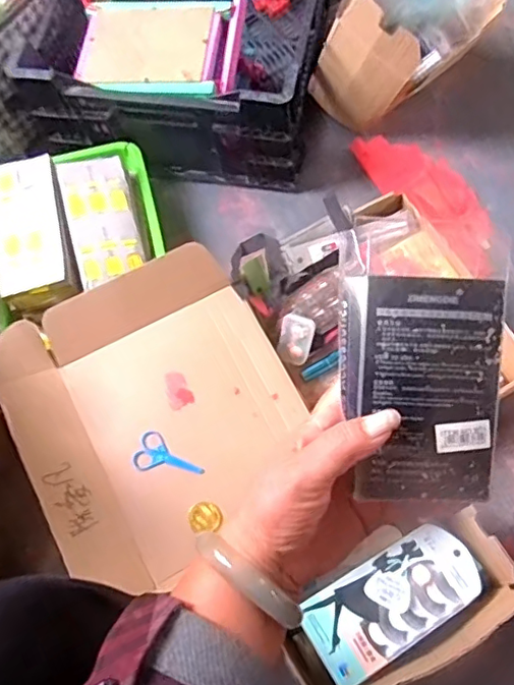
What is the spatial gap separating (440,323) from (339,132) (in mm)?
777

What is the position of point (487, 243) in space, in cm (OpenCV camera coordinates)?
(36.1, -15.1, 89.5)

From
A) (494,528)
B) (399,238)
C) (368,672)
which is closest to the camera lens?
(368,672)

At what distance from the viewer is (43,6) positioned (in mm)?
957

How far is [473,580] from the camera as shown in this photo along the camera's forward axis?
0.560 meters

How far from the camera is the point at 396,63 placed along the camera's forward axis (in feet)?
2.764

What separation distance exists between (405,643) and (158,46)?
83.4cm

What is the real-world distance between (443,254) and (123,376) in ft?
1.545

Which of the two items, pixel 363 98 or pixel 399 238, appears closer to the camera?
pixel 399 238

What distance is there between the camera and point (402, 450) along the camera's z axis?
30.1 centimetres

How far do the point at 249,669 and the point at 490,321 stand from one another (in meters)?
0.217

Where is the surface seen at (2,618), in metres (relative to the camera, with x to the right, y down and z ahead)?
(-0.148, 0.163, 0.347)

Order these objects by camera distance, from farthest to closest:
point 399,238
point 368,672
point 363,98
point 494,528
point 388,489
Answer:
1. point 363,98
2. point 399,238
3. point 494,528
4. point 368,672
5. point 388,489

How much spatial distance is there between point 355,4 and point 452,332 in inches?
26.35

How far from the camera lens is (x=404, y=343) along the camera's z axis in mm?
304

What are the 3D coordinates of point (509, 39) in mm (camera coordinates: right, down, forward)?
(457, -540, 1058)

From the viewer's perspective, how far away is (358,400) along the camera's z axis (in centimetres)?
30.5

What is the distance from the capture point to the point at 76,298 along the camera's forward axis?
797 mm

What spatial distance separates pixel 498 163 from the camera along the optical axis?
0.958 m

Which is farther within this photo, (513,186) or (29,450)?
(513,186)

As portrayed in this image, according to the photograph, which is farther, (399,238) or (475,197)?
(475,197)

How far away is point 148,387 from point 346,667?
414 mm

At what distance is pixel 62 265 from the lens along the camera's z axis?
2.670ft
